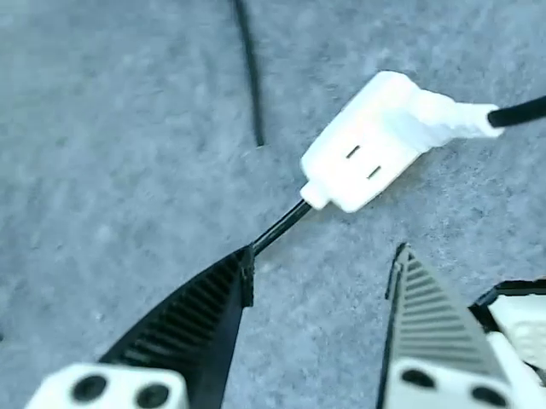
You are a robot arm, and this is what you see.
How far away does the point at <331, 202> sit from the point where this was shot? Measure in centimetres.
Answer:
It's about 17.0 cm away.
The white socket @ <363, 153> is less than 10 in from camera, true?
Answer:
yes
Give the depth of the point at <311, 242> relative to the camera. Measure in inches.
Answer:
Close to 7.1 in.
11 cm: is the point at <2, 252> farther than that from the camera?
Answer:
yes
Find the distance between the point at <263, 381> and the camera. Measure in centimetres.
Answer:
It's roughly 22.1 cm from the lens.
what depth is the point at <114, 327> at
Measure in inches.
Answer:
Its depth is about 7.9 in.
